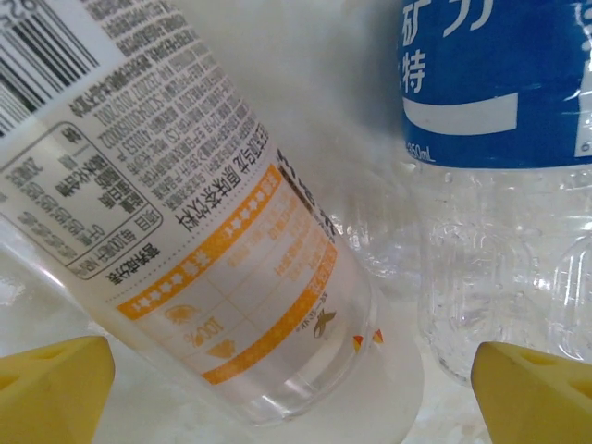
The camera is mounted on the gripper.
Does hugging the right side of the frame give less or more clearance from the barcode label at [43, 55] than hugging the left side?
More.
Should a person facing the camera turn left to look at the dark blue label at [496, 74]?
Yes.
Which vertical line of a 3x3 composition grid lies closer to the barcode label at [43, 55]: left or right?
Left.
